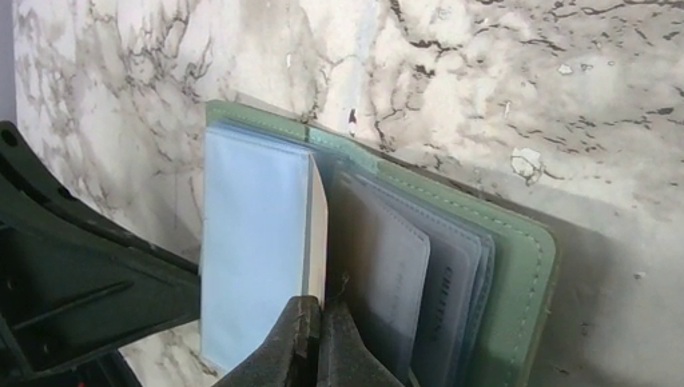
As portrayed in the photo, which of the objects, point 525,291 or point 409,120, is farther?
point 409,120

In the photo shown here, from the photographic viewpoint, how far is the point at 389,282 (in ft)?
0.476

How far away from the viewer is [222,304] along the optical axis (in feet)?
0.713

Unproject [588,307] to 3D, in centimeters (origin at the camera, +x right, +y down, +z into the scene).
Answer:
(5.1, 2.4, 11.9)

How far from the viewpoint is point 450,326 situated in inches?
5.19

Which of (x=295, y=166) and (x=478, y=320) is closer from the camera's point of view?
(x=478, y=320)

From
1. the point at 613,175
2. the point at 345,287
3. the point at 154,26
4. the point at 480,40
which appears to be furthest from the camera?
the point at 154,26

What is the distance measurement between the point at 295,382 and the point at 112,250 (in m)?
0.160

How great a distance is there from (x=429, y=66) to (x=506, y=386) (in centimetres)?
8.0

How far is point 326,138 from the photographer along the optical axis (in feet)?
0.604

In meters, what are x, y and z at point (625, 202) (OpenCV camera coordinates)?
(0.055, 0.002, 0.112)

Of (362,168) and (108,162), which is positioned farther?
(108,162)

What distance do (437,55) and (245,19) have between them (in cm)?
9.9

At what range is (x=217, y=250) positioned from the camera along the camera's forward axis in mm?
217

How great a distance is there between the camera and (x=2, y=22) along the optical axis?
1.937ft

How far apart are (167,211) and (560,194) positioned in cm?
21.8

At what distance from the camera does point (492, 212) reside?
0.126 meters

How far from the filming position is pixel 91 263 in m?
0.229

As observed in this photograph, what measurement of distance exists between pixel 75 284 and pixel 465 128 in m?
0.172

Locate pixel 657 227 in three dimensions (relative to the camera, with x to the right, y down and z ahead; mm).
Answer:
(59, 6, 108)

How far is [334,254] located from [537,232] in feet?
0.223

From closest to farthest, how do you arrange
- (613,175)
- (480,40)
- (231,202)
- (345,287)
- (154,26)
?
(613,175) < (480,40) < (345,287) < (231,202) < (154,26)

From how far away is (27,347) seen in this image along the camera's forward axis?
22.6 centimetres
